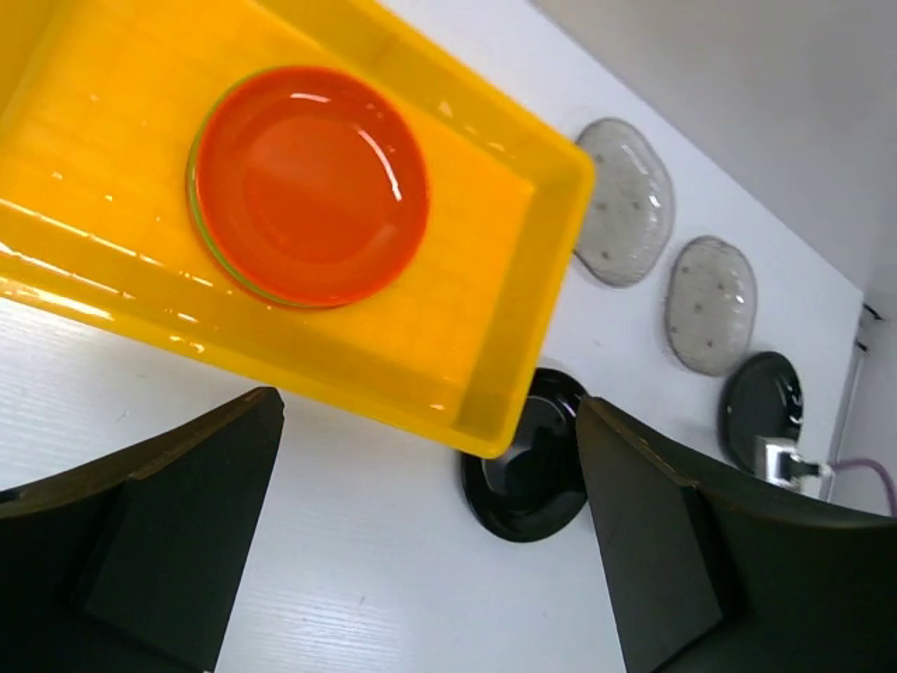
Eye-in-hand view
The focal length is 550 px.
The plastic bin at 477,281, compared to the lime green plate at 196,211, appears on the right side in the image.
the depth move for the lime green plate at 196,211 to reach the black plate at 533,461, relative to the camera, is farther
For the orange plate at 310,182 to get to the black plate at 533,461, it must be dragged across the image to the right.
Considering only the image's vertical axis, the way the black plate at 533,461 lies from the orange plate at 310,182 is down.
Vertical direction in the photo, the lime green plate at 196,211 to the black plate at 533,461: down.
